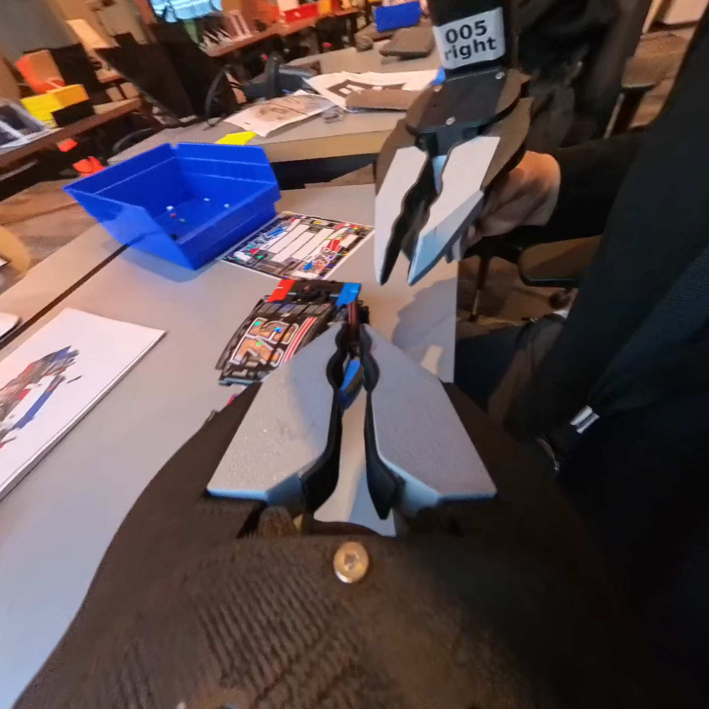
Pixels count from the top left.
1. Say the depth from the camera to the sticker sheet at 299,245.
0.454 m.
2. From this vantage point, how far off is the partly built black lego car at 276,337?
0.230 m.
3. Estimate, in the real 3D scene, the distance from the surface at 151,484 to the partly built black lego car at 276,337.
0.170 m.
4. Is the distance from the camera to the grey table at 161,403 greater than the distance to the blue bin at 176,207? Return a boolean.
False
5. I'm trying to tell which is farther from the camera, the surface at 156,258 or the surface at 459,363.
The surface at 156,258.
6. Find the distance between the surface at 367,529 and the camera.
0.199 m.
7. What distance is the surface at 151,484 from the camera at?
0.066 m.
